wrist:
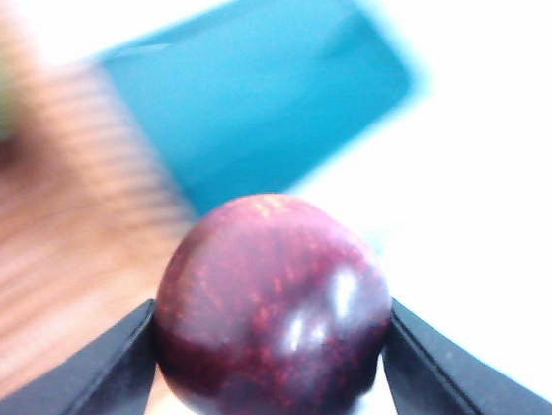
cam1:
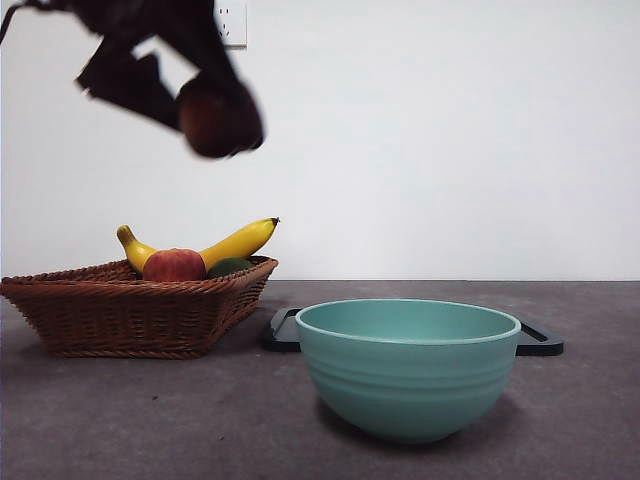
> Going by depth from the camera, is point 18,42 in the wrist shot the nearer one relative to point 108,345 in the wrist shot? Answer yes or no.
no
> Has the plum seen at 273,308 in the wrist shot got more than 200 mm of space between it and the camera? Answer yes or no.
no
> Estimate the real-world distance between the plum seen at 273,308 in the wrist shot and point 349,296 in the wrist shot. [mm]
It comes to 17 mm.
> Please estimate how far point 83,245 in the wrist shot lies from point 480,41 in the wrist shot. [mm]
It comes to 429 mm.
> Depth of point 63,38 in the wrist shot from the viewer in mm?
It's roughly 324 mm from the lens.
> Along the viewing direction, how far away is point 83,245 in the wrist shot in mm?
Somewhere near 259 mm.
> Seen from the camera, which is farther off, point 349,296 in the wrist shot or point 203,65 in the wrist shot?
Point 203,65 in the wrist shot, by depth.
